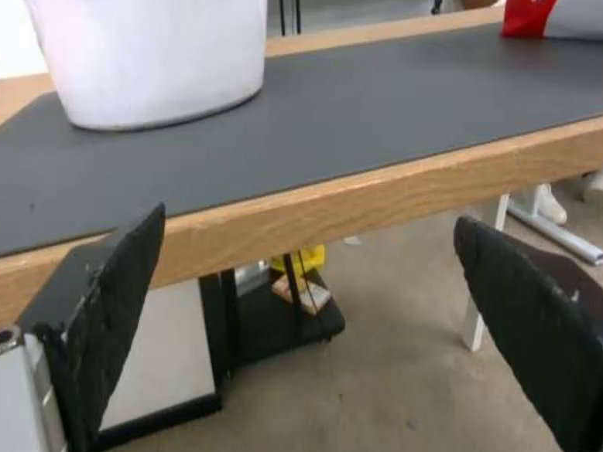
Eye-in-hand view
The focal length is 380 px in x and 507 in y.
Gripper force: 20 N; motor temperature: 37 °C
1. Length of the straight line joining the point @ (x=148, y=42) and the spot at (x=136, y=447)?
99.2 cm
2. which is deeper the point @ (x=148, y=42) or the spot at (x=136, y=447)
the spot at (x=136, y=447)
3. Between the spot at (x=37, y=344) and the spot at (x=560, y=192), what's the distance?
228.0 cm
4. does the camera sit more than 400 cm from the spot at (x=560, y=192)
no
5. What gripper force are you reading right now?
20 N
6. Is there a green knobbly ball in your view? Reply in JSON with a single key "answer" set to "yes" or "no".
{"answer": "no"}
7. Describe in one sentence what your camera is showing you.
Two black gripper fingers are in front of a wood-edged table with a dark grey top, on which a white container stands, with a concrete-like floor and some items on a black stand below.
